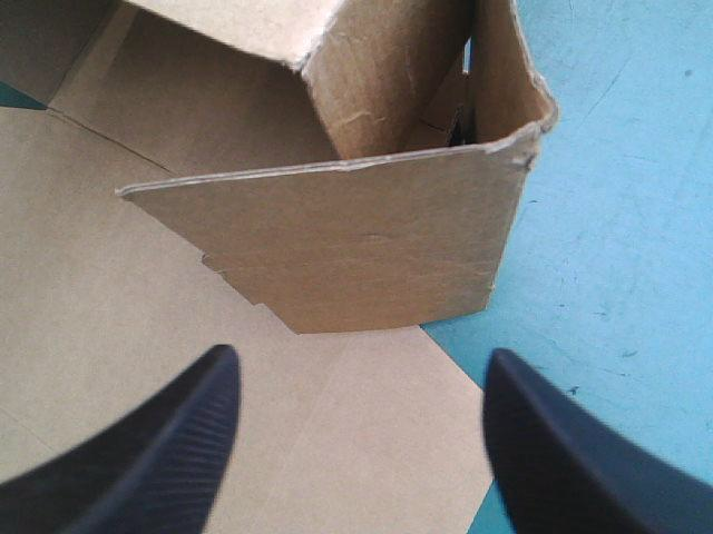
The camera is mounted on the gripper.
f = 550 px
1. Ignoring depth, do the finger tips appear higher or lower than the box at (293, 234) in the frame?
lower
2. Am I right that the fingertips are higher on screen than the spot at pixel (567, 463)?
yes
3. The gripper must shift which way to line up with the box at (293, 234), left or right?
left
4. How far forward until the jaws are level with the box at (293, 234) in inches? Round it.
2 inches
